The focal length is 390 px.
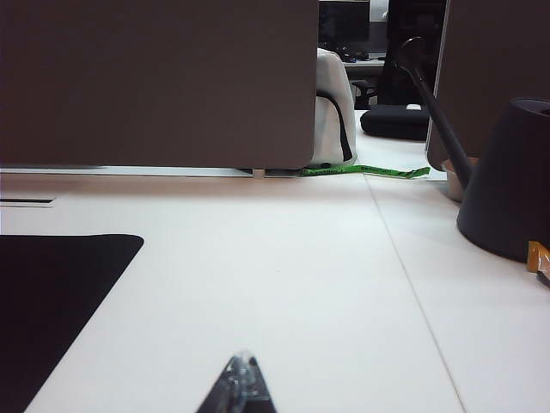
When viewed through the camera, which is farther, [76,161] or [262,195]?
[76,161]

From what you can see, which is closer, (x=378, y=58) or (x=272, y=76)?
(x=272, y=76)

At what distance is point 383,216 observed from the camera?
0.58 m

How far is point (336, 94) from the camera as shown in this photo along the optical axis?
0.74 metres

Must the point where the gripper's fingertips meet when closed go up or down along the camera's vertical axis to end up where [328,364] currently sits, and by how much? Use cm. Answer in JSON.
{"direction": "down", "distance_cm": 9.3}

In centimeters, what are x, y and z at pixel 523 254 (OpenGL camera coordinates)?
(28.7, -5.8, -46.3)

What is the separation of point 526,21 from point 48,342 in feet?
2.41

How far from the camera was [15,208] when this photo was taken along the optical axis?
23.87 inches

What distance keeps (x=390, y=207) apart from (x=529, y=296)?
0.24m

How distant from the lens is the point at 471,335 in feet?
1.16

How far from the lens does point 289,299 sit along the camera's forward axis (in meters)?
0.40

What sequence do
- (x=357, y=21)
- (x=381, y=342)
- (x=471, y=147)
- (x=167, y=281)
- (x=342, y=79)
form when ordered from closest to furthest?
(x=381, y=342) < (x=167, y=281) < (x=471, y=147) < (x=342, y=79) < (x=357, y=21)

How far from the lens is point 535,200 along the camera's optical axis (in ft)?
1.47

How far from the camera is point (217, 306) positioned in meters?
0.39

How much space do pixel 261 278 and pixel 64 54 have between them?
0.53 m

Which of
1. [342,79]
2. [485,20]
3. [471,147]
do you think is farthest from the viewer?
[342,79]

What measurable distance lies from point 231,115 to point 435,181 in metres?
0.39

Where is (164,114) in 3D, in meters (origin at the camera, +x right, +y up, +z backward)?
(-0.204, 0.161, -0.692)

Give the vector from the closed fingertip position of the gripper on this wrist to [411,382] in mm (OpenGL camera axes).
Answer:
(111, -100, -210)

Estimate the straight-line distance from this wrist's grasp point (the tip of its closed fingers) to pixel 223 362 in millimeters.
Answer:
248

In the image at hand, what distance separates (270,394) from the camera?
29.5 centimetres

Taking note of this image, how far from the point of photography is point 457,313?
0.38 m

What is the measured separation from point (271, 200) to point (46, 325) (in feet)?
1.19

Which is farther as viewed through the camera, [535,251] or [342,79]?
[342,79]

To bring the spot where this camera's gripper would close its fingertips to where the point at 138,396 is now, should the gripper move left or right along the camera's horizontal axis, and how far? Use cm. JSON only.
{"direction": "left", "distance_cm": 9.6}

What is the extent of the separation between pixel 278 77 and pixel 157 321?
1.469ft

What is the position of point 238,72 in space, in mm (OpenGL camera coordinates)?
(-70, 222, -657)
